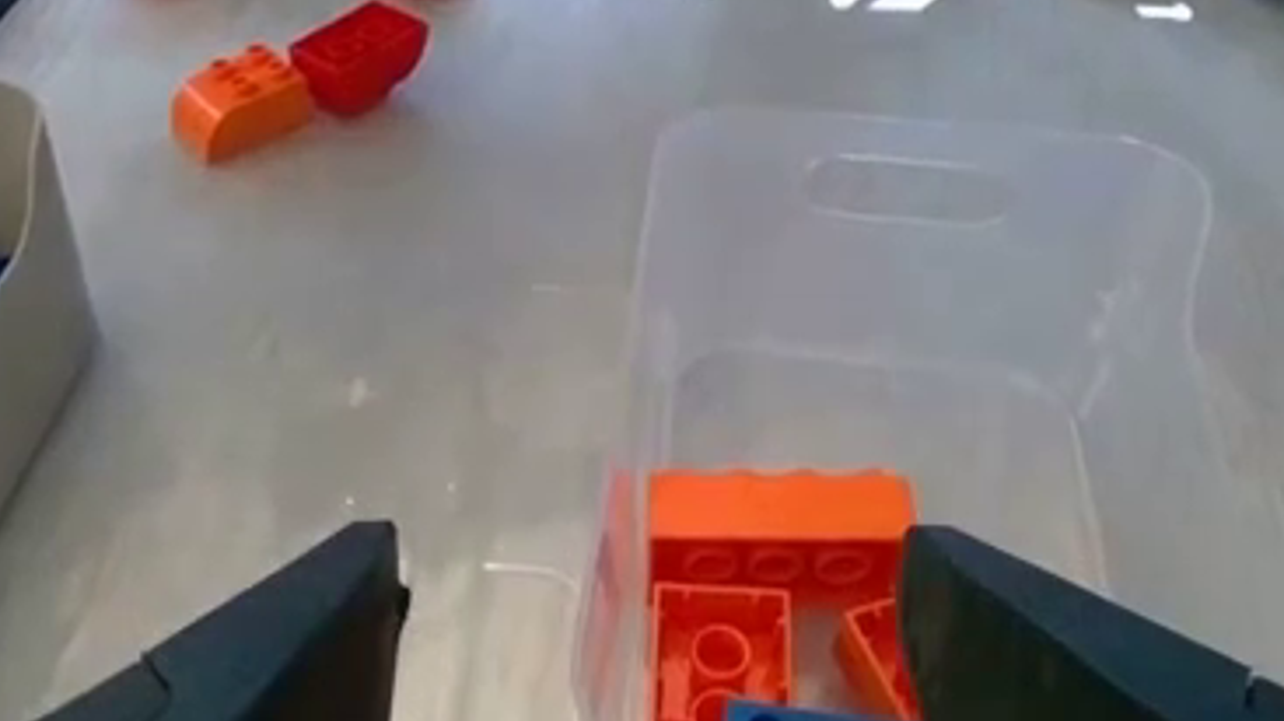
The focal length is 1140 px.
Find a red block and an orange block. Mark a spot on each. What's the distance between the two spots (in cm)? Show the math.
Red block: pixel (358, 50), depth: about 44.8 cm
Orange block: pixel (243, 103), depth: about 43.0 cm
Offset in the image plane: about 4.8 cm
Depth offset = 44.8 - 43.0 = 1.8 cm
Total distance = sqrt(offset in the image plane^2 + depth offset^2) = sqrt(4.8^2 + 1.8^2) = 5.1 cm
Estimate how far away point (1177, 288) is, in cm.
28.8
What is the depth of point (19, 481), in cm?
32.8
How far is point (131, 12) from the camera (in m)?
0.52
